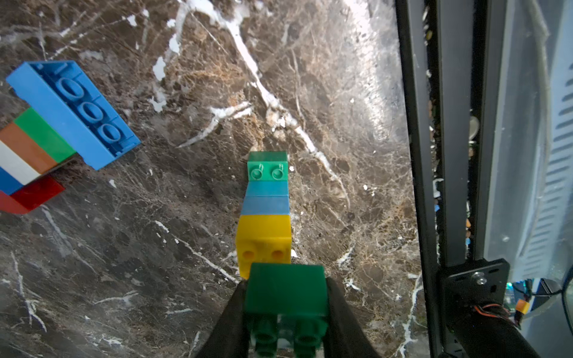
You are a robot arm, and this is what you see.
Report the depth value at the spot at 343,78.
The spot at 343,78 is at a depth of 145 millimetres.
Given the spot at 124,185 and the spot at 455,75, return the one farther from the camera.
When the spot at 124,185 and the spot at 455,75 are compared by camera distance, the farther is the spot at 124,185.
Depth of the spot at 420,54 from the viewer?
Along the camera's viewing axis, the spot at 420,54 is 139 millimetres out.
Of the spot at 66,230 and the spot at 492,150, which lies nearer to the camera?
Depth-wise, of the spot at 66,230 and the spot at 492,150, the nearer is the spot at 492,150.
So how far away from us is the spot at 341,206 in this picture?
The image puts the spot at 341,206 at a depth of 198 millimetres.
